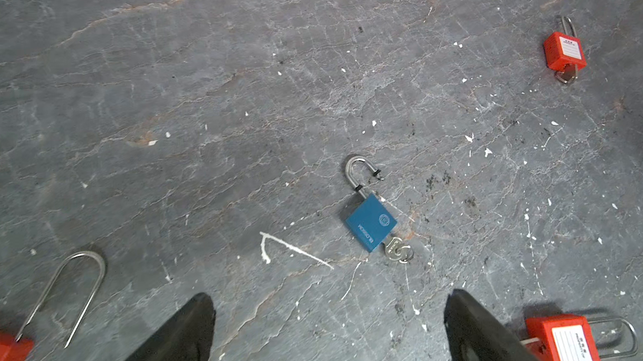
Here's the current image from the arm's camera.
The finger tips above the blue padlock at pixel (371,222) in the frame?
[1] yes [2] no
2
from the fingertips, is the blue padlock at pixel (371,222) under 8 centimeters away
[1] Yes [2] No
2
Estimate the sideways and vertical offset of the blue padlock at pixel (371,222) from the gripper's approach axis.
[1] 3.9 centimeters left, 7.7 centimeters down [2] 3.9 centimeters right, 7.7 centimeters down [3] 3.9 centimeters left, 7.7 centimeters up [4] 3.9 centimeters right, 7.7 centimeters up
2
